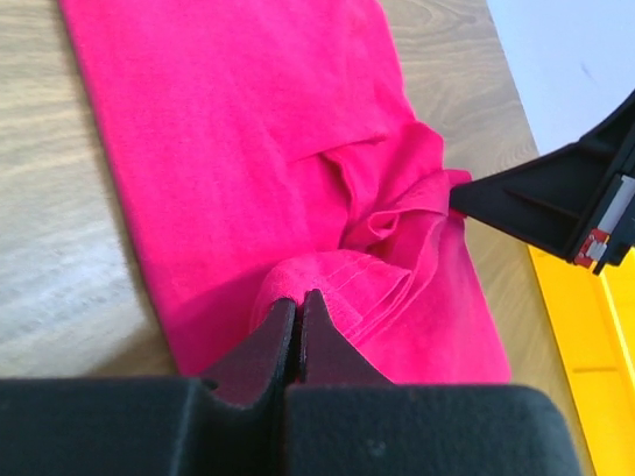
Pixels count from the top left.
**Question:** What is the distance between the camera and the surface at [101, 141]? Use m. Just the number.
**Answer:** 0.163

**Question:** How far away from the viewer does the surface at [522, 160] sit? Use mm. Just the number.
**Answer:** 534

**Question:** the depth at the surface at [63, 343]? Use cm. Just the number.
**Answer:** 13.9

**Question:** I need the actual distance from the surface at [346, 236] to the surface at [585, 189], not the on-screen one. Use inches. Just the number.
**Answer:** 5.3

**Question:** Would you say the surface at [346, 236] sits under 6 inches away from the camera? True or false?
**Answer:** false

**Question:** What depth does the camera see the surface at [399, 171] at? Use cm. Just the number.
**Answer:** 27.9

